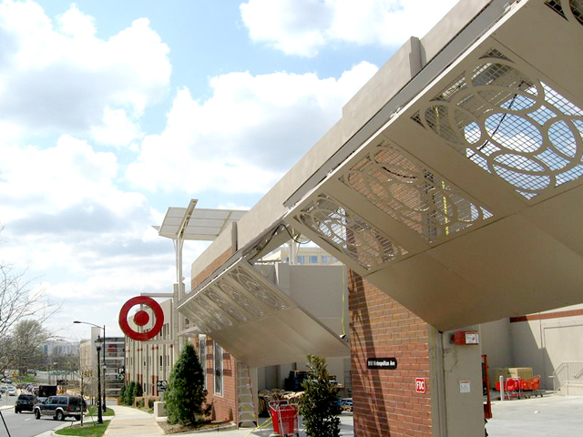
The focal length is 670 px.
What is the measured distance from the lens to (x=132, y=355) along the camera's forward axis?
69000 mm

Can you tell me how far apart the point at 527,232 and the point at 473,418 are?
13.6 ft

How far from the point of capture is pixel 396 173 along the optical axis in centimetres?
693

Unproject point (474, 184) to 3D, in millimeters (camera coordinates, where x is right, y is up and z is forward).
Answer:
(1675, 313, 6148)

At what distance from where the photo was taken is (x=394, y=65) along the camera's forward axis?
996 cm

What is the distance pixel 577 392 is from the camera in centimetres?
3142

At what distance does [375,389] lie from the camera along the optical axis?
10938 mm

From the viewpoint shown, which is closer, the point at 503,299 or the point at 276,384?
the point at 503,299

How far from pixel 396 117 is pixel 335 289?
2271 cm

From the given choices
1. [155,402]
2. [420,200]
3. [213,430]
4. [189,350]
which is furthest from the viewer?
[155,402]

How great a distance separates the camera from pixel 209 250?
1066 inches

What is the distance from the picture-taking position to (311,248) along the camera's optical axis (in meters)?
77.2

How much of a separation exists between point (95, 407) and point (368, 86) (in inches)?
1969

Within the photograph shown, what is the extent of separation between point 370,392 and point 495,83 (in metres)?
7.07

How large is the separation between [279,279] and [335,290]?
2.64 meters

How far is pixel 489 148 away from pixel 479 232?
1365 mm

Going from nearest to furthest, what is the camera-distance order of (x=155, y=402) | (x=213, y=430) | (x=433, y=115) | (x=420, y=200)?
(x=433, y=115)
(x=420, y=200)
(x=213, y=430)
(x=155, y=402)

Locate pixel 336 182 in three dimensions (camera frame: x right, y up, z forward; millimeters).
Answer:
(510, 407, 7582)

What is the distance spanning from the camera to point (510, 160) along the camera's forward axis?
5.61 metres

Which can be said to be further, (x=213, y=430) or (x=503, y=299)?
(x=213, y=430)

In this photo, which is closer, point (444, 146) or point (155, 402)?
point (444, 146)

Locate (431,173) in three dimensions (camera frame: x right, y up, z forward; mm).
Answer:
(1338, 431, 6414)

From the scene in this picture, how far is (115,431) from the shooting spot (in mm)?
27969
